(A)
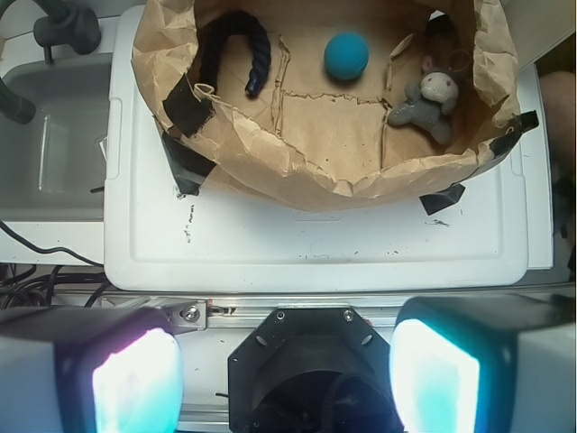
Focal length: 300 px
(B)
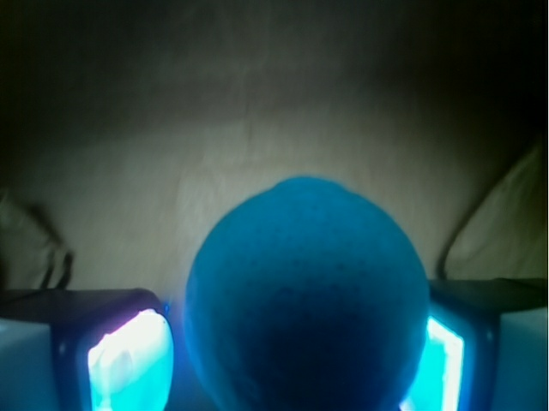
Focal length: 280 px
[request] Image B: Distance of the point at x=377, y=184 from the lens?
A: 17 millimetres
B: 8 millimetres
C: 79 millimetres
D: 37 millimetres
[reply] C: 79 millimetres
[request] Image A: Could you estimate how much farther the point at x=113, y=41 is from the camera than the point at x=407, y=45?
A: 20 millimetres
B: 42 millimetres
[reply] B: 42 millimetres
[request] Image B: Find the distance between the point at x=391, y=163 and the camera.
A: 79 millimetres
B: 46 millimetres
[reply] A: 79 millimetres
